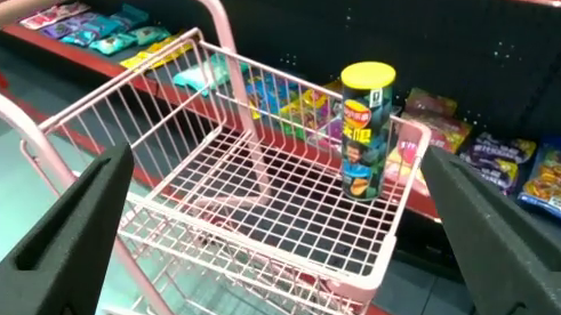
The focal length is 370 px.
The true width of the yellow-lidded can is 2.7 inches.
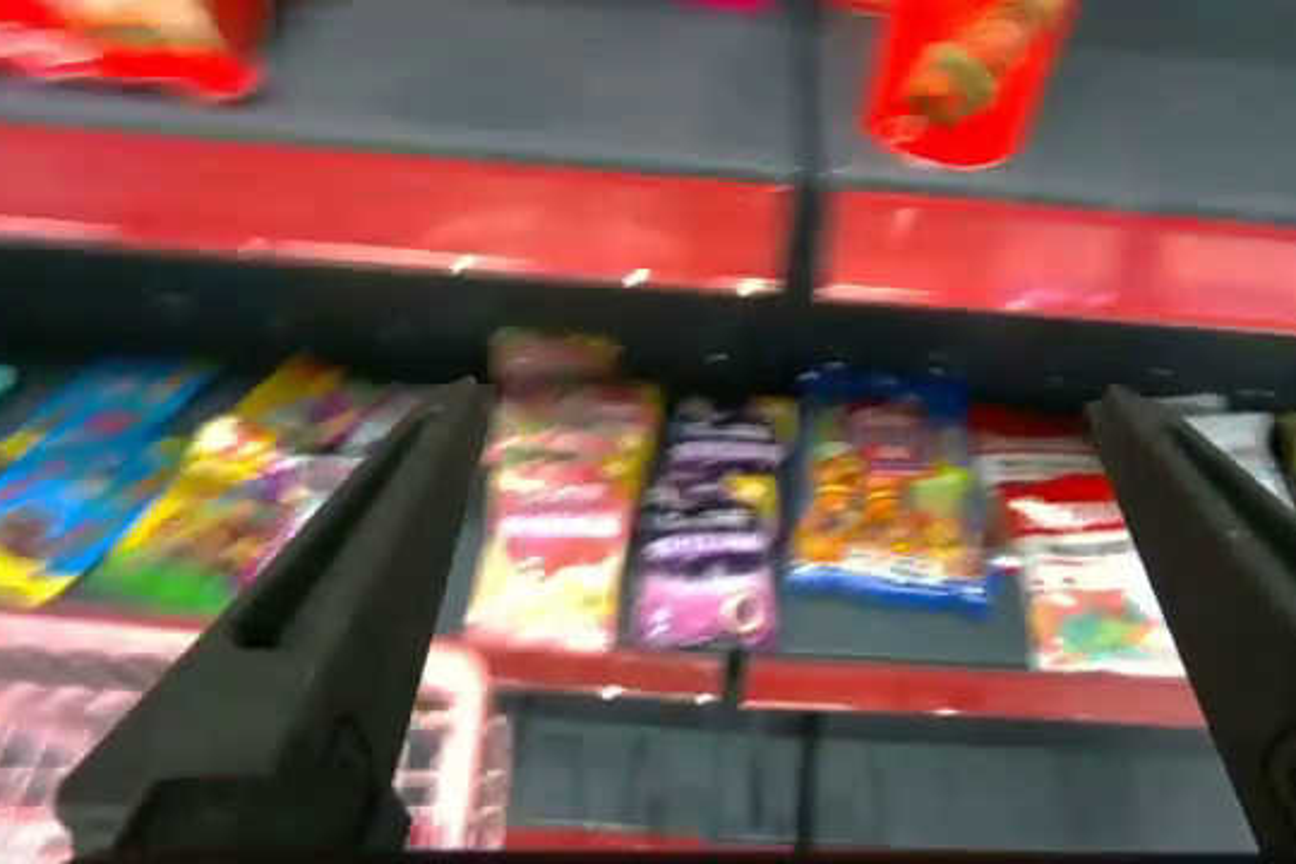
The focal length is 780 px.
The true width of the packets is 4.6 inches.
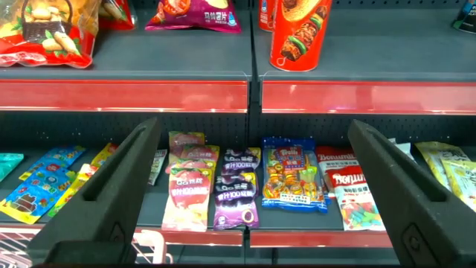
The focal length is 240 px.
The true width of the candy bags is 4.7 inches.
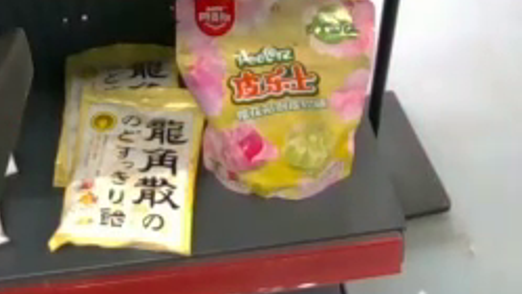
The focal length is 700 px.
The true width of the yellow sachet is 4.6 inches.
